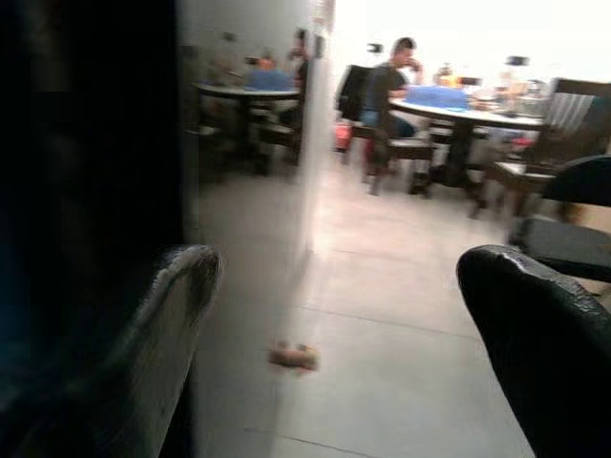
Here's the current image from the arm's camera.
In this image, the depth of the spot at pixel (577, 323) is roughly 64 mm.
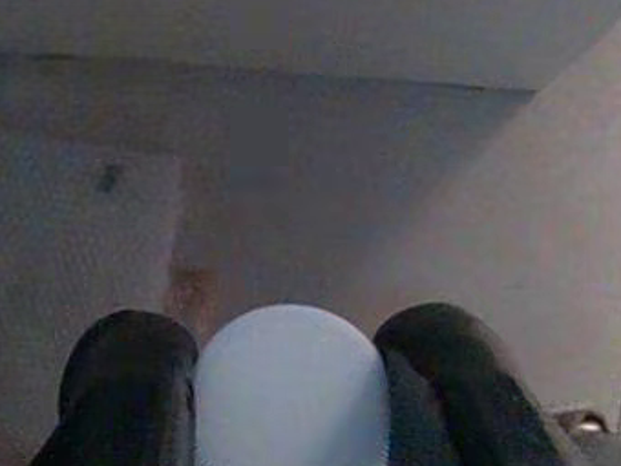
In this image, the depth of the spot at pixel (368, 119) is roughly 651 mm.
